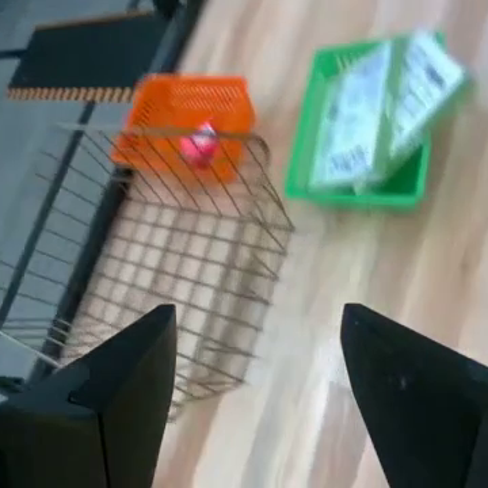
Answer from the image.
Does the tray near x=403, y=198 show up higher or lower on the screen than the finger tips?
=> higher
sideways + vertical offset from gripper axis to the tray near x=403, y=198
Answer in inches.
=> right by 4.9, down by 0.9
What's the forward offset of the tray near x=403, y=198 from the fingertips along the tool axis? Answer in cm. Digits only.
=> 22.7
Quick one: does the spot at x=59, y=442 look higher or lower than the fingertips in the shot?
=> lower
